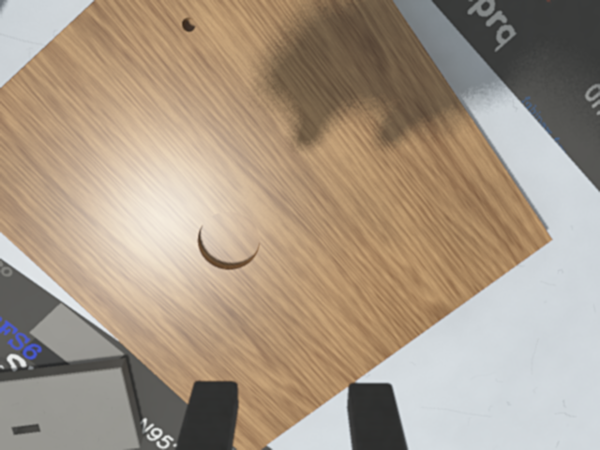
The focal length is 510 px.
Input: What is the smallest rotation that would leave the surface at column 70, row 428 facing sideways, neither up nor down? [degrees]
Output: Approximately 90 deg.
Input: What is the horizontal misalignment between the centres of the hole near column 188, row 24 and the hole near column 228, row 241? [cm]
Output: Approximately 10 cm.
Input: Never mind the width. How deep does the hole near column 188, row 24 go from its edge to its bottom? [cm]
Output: Approximately 1 cm.
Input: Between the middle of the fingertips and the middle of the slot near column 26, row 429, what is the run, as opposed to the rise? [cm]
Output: Approximately 17 cm.
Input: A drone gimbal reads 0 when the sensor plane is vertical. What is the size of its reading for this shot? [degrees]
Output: Approximately 72 deg.
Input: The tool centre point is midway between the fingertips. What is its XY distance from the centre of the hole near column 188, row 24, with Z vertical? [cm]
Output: Approximately 9 cm.
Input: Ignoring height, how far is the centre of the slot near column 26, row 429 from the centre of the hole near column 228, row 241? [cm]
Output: Approximately 15 cm.
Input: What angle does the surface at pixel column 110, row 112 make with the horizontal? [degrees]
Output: Approximately 0 deg.
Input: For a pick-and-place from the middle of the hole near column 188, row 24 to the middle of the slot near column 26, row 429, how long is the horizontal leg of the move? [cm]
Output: Approximately 22 cm.
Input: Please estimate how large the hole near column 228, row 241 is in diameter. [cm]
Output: Approximately 3 cm.
